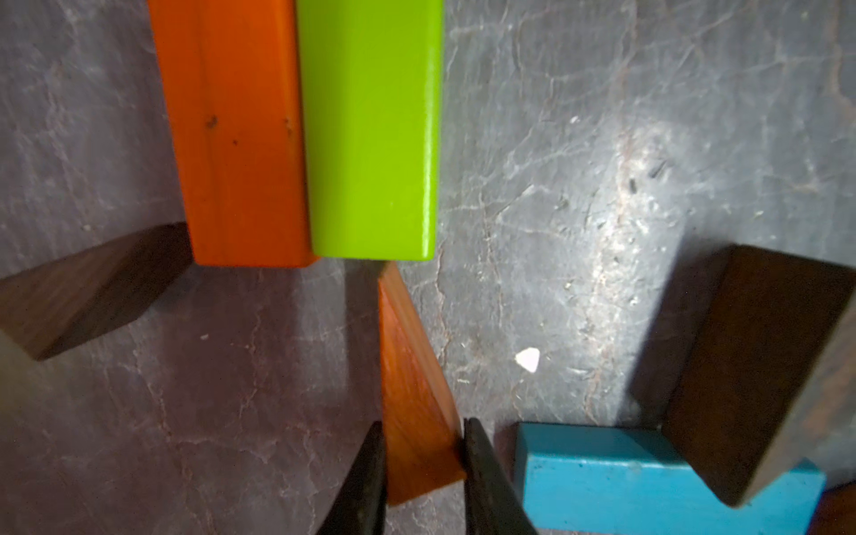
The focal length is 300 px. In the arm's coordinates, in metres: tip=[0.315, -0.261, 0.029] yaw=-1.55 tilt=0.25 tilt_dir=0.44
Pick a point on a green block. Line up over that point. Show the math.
Green block: pixel (375, 134)
Going straight down, the gripper lands at: (425, 435)
Gap right in the image: about -0.009 m
Gap up in the image: about 0.082 m
Image right, in the arm's axes = (cos(yaw), sin(yaw)) = (cos(-1.55), sin(-1.55)) = (0.021, -1.000)
Image up, in the arm's axes = (-sin(yaw), cos(yaw)) = (1.000, 0.021)
Move = gap right * image right + gap up * image up = -0.009 * (0.021, -1.000) + 0.082 * (1.000, 0.021) = (0.082, 0.011) m
Target = tip + move = (0.315, -0.261) + (0.082, 0.011) = (0.397, -0.250) m
Length of the move = sqrt(0.082^2 + 0.011^2) = 0.083 m
Lined up before the move (within 0.02 m)? 0.083 >= 0.02, so no
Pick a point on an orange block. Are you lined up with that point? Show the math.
Orange block: pixel (236, 138)
Going straight down, the gripper lands at: (425, 435)
Gap right in the image: about -0.040 m
Gap up in the image: about 0.082 m
Image right, in the arm's axes = (cos(yaw), sin(yaw)) = (cos(-1.55), sin(-1.55)) = (0.021, -1.000)
Image up, in the arm's axes = (-sin(yaw), cos(yaw)) = (1.000, 0.021)
Move = gap right * image right + gap up * image up = -0.040 * (0.021, -1.000) + 0.082 * (1.000, 0.021) = (0.081, 0.042) m
Target = tip + move = (0.315, -0.261) + (0.081, 0.042) = (0.396, -0.219) m
Length of the move = sqrt(0.081^2 + 0.042^2) = 0.091 m
Lined up (within 0.02 m)? 0.091 >= 0.02, so no
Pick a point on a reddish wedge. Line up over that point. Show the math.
Reddish wedge: pixel (413, 393)
Going straight down, the gripper lands at: (425, 435)
Gap right in the image: about -0.003 m
Gap up in the image: about 0.023 m
Image right, in the arm's axes = (cos(yaw), sin(yaw)) = (cos(-1.55), sin(-1.55)) = (0.021, -1.000)
Image up, in the arm's axes = (-sin(yaw), cos(yaw)) = (1.000, 0.021)
Move = gap right * image right + gap up * image up = -0.003 * (0.021, -1.000) + 0.023 * (1.000, 0.021) = (0.023, 0.003) m
Target = tip + move = (0.315, -0.261) + (0.023, 0.003) = (0.338, -0.258) m
Length of the move = sqrt(0.023^2 + 0.003^2) = 0.023 m
Lined up before the move (within 0.02 m)? 0.023 >= 0.02, so no
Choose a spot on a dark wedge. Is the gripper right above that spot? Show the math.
Dark wedge: pixel (92, 286)
Going straight down, the gripper lands at: (425, 435)
Gap right in the image: about -0.088 m
Gap up in the image: about 0.048 m
Image right, in the arm's axes = (cos(yaw), sin(yaw)) = (cos(-1.55), sin(-1.55)) = (0.021, -1.000)
Image up, in the arm's axes = (-sin(yaw), cos(yaw)) = (1.000, 0.021)
Move = gap right * image right + gap up * image up = -0.088 * (0.021, -1.000) + 0.048 * (1.000, 0.021) = (0.046, 0.089) m
Target = tip + move = (0.315, -0.261) + (0.046, 0.089) = (0.361, -0.172) m
Length of the move = sqrt(0.046^2 + 0.089^2) = 0.100 m
Lined up (within 0.02 m)? 0.100 >= 0.02, so no
